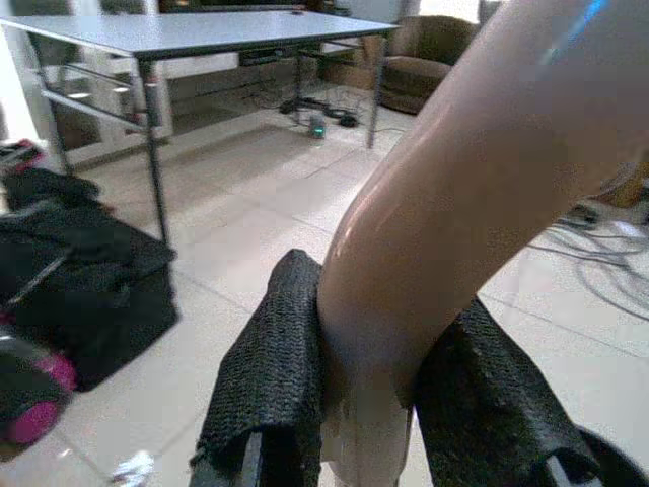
distant one of point x=100, y=389, point x=595, y=276 = point x=595, y=276
range offset point x=69, y=363 behind point x=370, y=357 = 31.3 in
real distance point x=595, y=276 to point x=370, y=357 = 63.0 in
point x=362, y=209 observed depth = 2.4 in
point x=362, y=209 to point x=69, y=363 straight line = 39.3 in
